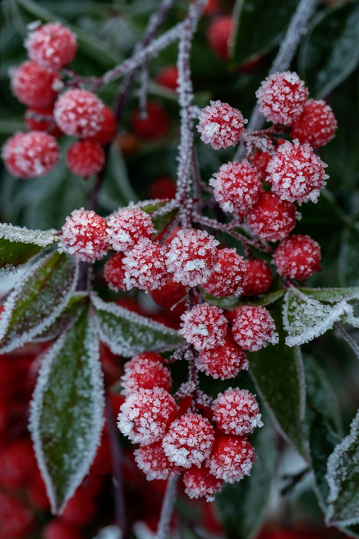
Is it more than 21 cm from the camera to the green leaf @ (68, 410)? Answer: no
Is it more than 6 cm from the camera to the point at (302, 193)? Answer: yes
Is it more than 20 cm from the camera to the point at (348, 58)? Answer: no
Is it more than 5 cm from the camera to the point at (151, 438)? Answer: yes
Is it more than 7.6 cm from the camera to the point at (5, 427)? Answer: yes
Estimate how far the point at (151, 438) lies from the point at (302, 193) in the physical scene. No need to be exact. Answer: Just about 4 cm.
